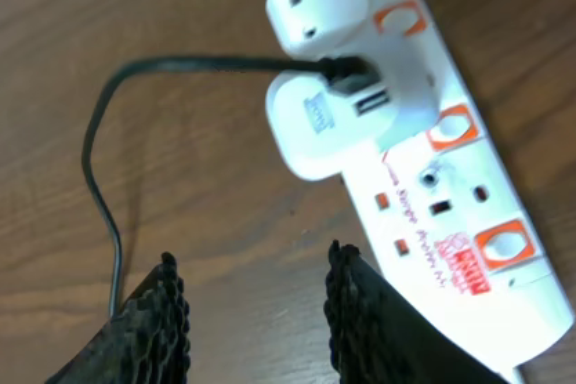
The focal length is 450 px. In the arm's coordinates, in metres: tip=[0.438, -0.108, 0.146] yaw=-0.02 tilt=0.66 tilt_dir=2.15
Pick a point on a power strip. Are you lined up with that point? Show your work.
Power strip: at (444, 216)
Where the gripper would land if it went straight down: (360, 227)
Offset right in the image: about 0.041 m
Offset up in the image: about 0.010 m
Image right, in the arm's axes = (cos(yaw), sin(yaw)) = (cos(-0.02), sin(-0.02)) = (1.000, -0.020)
Image up, in the arm's axes = (-sin(yaw), cos(yaw)) = (0.020, 1.000)
Move = offset right * image right + offset up * image up = 0.041 * (1.000, -0.020) + 0.010 * (0.020, 1.000) = (0.041, 0.009) m
New position = tip + move = (0.438, -0.108) + (0.041, 0.009) = (0.479, -0.099) m
Distance to move = sqrt(0.041^2 + 0.009^2) = 0.042 m
Lined up (within 0.02 m)? 0.042 >= 0.02, so no
